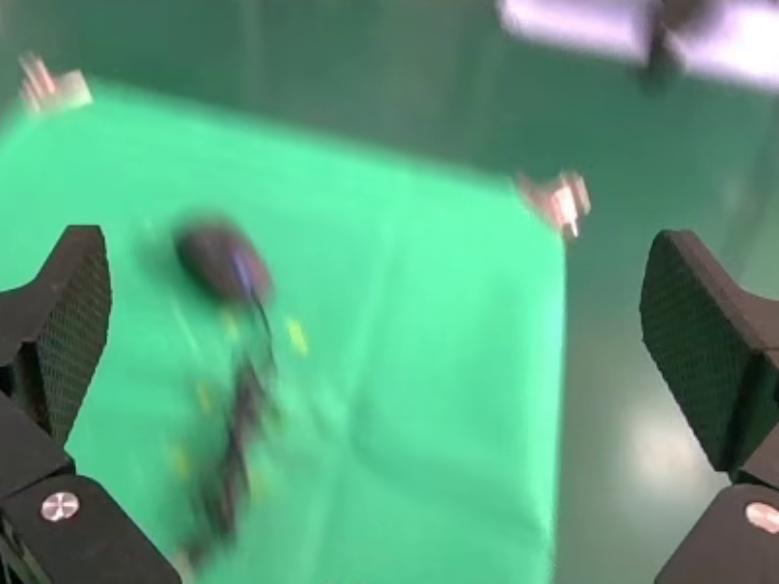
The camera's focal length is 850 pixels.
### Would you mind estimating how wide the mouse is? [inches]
Approx. 2.4 inches

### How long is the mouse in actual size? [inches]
Approx. 3.9 inches

